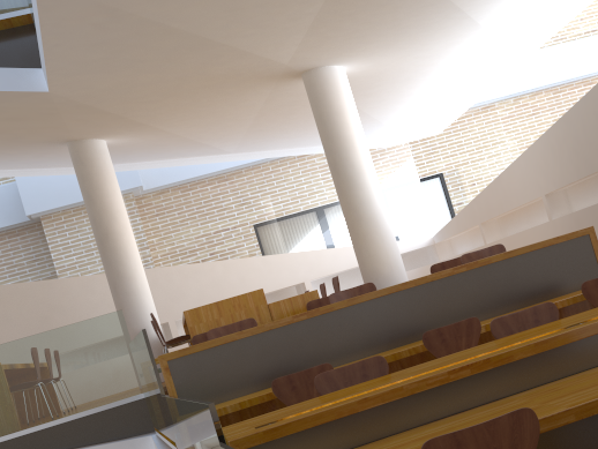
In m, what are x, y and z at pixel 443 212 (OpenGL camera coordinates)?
(1.97, 0.16, -13.87)

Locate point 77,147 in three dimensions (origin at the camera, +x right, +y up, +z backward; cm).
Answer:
(-250, 87, -1204)

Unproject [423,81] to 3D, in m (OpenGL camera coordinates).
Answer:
(1.37, 1.58, -11.31)

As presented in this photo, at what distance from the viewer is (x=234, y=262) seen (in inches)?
549

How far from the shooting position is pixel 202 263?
13876 mm

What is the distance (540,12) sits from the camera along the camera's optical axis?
9.19 metres

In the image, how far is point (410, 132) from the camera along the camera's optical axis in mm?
14327

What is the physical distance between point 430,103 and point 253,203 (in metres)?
3.09

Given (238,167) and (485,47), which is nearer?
(485,47)

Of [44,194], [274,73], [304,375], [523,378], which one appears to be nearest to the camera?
[523,378]

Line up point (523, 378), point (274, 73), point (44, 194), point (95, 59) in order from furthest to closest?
point (44, 194), point (274, 73), point (95, 59), point (523, 378)

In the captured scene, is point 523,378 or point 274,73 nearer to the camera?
point 523,378

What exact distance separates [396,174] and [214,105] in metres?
4.27

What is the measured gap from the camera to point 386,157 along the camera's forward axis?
14604 mm

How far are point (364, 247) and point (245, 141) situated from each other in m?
3.92

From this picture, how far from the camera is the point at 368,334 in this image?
22.8 feet

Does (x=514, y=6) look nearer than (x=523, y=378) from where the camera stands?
No

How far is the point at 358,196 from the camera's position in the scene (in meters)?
9.91

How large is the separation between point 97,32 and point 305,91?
3.60 metres

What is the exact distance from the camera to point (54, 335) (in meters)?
9.19

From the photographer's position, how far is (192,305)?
13.8 metres

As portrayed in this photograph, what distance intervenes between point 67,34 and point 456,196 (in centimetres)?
668

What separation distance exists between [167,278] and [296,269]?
1706 millimetres
